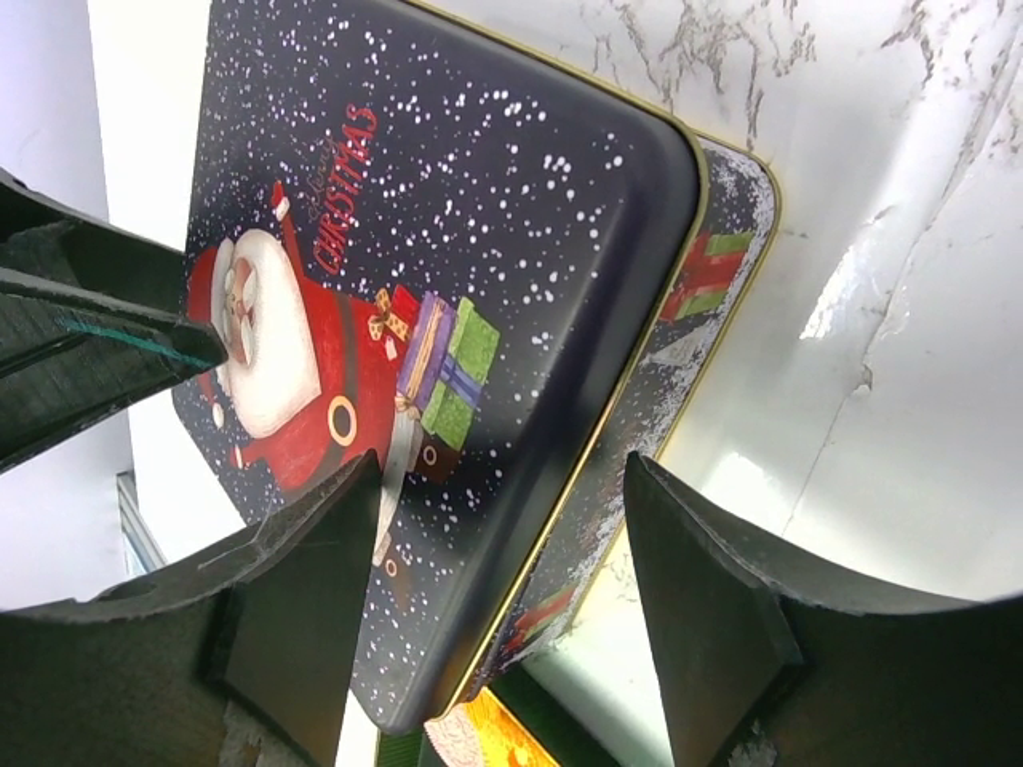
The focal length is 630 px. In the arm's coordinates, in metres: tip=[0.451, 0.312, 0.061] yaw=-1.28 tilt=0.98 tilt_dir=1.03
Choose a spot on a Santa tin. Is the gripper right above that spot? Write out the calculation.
Santa tin: pixel (470, 267)
Spot straight below the gripper: (500, 472)
Gap right in the image ≈ 0.008 m (as if seen from straight overhead; perspective puts the point's pixel left of the landing spot)
Gap up in the image ≈ 0.049 m
Image right, in the arm's axes = (cos(yaw), sin(yaw)) = (cos(-1.28), sin(-1.28)) = (0.287, -0.958)
Image up, in the arm's axes = (-sin(yaw), cos(yaw)) = (0.958, 0.287)
Move = gap right × image right + gap up × image up = 0.008 × (0.287, -0.958) + 0.049 × (0.958, 0.287) = (0.049, 0.006) m
New position = tip + move = (0.451, 0.312) + (0.049, 0.006) = (0.500, 0.318) m
Length of the move = √(0.049² + 0.006²) = 0.049 m
Lined up (within 0.02 m)? 0.049 ≥ 0.02, so no
